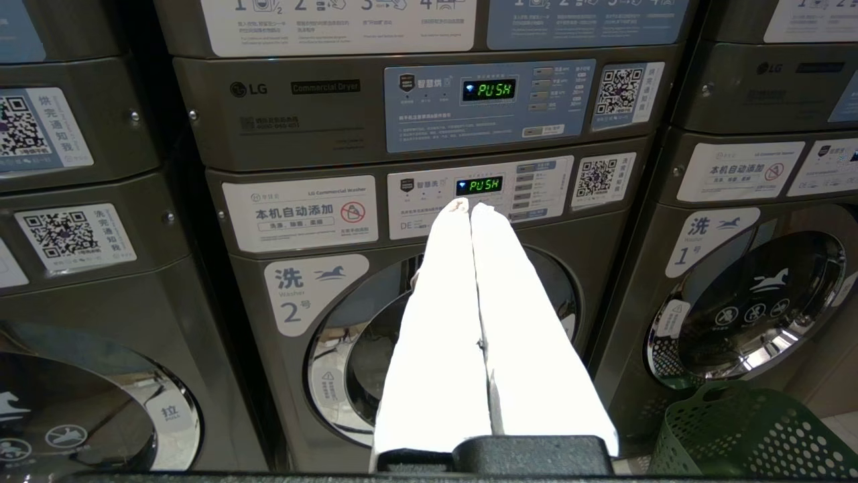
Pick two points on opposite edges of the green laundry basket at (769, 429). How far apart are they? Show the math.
Physical size ≈ 39.3 cm
Endpoints: (661, 427), (831, 431)
Size in the image = √((831 − 661)² + (431 − 427)²) = 170 px
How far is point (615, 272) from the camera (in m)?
0.89
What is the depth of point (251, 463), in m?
0.90
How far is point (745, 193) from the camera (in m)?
0.75
